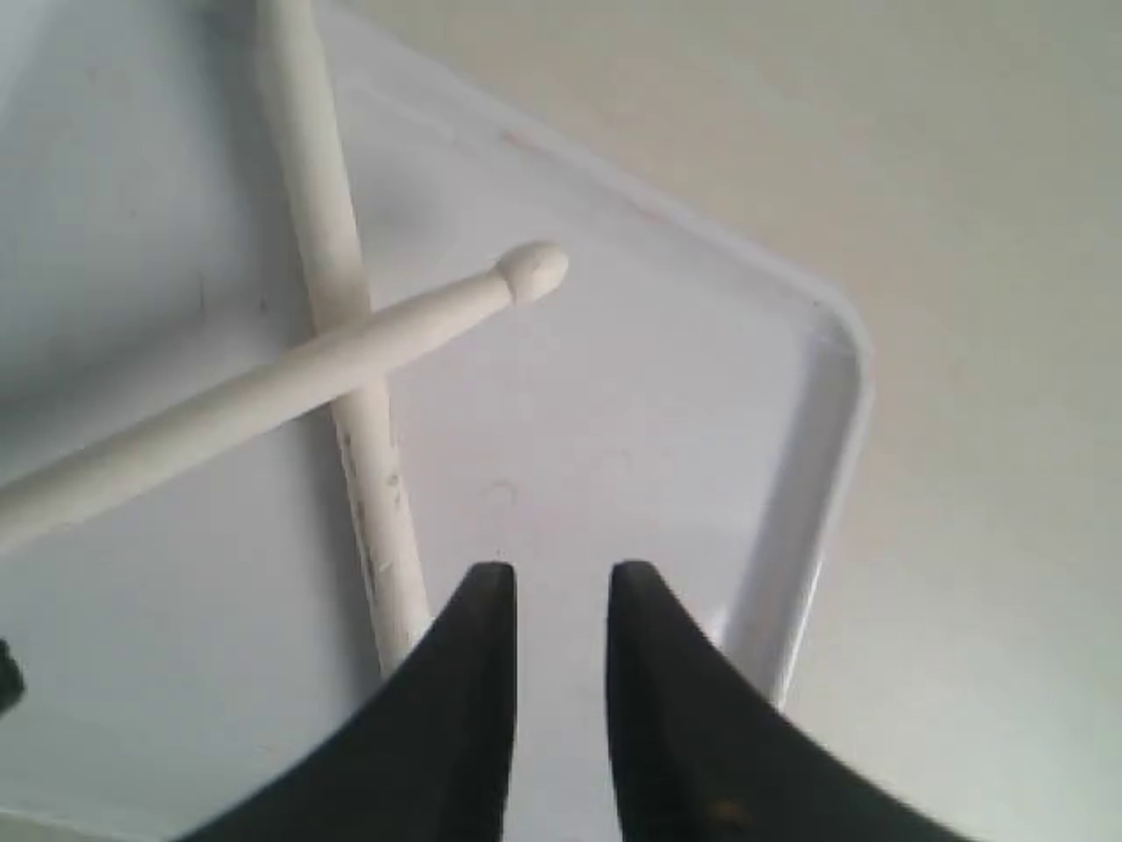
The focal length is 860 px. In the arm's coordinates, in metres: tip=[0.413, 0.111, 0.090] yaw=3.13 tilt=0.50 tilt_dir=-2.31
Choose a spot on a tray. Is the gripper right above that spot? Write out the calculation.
Tray: at (663, 413)
Going straight down, the gripper lands at: (409, 518)
Offset right in the image ≈ 0.074 m
Offset up in the image ≈ 0.029 m
Image right, in the arm's axes = (cos(yaw), sin(yaw)) = (cos(3.13), sin(3.13)) = (-1.000, 0.012)
Image up, in the arm's axes = (-sin(yaw), cos(yaw)) = (-0.012, -1.000)
Move = offset right * image right + offset up * image up = 0.074 * (-1.000, 0.012) + 0.029 * (-0.012, -1.000) = (-0.074, -0.028) m
Goal = tip + move = (0.413, 0.111) + (-0.074, -0.028) = (0.339, 0.083) m
Distance to move = sqrt((-0.074)^2 + (-0.028)^2) = 0.079 m
Lined up (within 0.02 m)? 0.079 >= 0.02, so no
